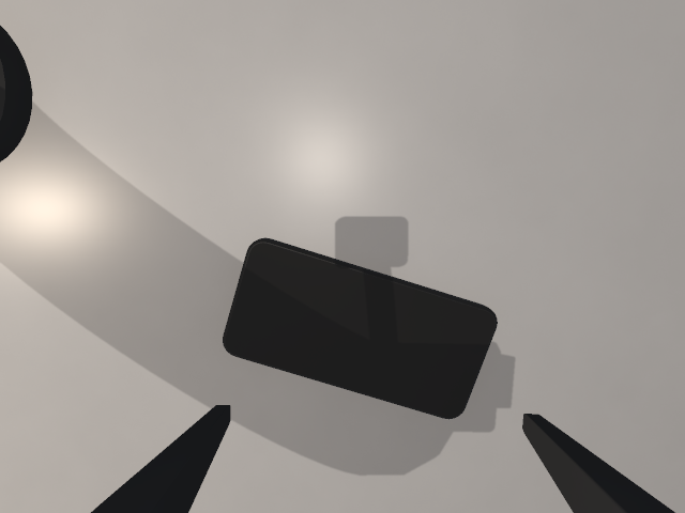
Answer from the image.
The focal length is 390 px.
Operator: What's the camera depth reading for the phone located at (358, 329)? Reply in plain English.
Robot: Around 22.0 centimeters.
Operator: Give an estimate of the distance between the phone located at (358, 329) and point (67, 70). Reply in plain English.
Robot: About 20.9 centimeters.
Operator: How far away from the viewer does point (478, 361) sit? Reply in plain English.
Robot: Looks like 22.3 centimeters.
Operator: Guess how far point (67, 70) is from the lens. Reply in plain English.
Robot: Point (67, 70) sits about 20.8 centimeters away.
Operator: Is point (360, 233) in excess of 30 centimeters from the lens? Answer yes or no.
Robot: no
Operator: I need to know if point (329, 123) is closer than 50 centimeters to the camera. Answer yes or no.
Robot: yes
